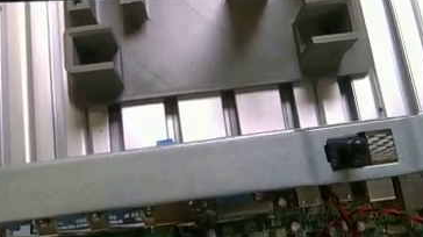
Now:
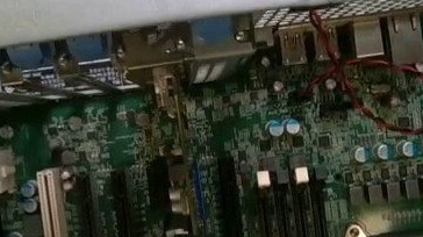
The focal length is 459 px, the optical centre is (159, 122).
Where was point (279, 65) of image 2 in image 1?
[296, 206]
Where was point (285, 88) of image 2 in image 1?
[302, 228]
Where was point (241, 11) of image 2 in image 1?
[258, 189]
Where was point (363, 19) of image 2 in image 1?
hidden
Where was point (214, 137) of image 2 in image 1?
out of view
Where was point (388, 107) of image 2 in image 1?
out of view
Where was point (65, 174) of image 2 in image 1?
out of view
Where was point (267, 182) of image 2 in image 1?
out of view
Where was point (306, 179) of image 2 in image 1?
out of view
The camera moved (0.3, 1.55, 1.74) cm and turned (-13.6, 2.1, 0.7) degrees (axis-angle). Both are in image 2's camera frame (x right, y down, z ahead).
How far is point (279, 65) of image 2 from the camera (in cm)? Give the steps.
Match in image 1: (296, 206)
Lens distortion: small
With the camera's turn undone = (296, 206) rotated by (13.6, -2.1, -0.7) degrees = (276, 94)
Shift in y = 94 - 65 = 29 px
Pixels from centre = 94 - 122 = -28 px
Depth = (focal length · move down - pixels from centre · move ahead) / shift = (459 · 1.55 - (-28) · 1.74) / 29 = (711.45 - (-48.72)) / 29 = 760.17 / 29 = 26.2 cm
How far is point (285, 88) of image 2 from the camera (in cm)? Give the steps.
Match in image 1: (302, 228)
Lens distortion: small
With the camera's turn undone = (302, 228) rotated by (13.6, -2.1, -0.7) degrees = (281, 115)
Shift in y = 115 - 88 = 27 px
Pixels from centre = 115 - 122 = -7 px
Depth = (focal length · move down - pixels from centre · move ahead) / shift = (459 · 1.55 - (-7) · 1.74) / 27 = (711.45 - (-12.18)) / 27 = 723.63 / 27 = 26.8 cm
